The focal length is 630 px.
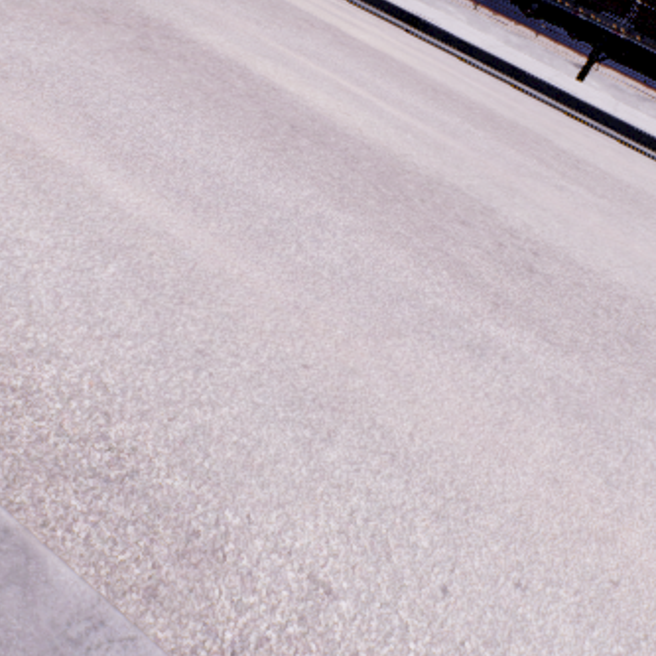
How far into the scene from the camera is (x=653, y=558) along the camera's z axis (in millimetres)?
2441

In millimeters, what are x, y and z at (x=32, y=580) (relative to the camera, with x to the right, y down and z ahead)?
(-636, 531, 1411)

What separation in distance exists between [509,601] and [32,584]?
1.34 m

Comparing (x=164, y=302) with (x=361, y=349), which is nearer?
(x=164, y=302)

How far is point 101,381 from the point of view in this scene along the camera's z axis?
1.98 metres

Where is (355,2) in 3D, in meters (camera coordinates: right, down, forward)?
(0.49, -5.85, 10.69)

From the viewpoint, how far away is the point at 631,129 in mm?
10161

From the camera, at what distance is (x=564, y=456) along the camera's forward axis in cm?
270

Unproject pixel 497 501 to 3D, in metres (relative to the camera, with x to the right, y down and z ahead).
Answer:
(0.59, 0.59, 2.33)

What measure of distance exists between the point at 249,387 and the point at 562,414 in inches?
59.7

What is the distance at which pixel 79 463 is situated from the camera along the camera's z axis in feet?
5.72

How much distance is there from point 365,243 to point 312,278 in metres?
0.64

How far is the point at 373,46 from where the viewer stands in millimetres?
8274

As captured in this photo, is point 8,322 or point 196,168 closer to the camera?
point 8,322

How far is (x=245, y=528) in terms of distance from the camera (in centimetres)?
181

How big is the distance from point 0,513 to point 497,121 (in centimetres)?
732

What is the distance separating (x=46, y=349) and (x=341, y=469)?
1.02 meters

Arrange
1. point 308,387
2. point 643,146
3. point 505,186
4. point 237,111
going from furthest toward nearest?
point 643,146
point 505,186
point 237,111
point 308,387

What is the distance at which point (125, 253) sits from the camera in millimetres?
2523

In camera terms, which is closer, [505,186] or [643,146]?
[505,186]

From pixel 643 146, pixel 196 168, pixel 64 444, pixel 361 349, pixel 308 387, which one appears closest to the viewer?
pixel 64 444

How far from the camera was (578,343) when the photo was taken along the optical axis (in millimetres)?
3580

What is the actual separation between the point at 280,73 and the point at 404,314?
336 cm
